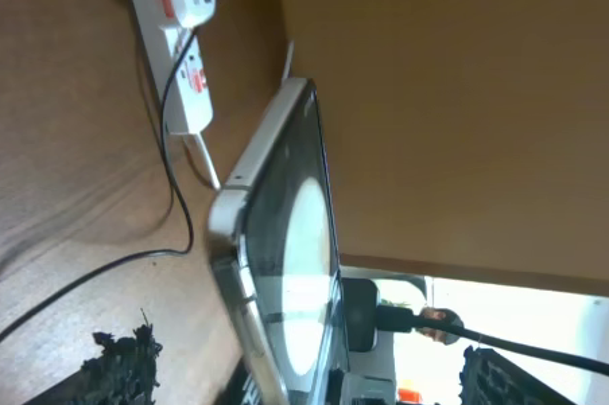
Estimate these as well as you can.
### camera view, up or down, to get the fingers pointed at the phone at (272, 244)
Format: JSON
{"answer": "up"}

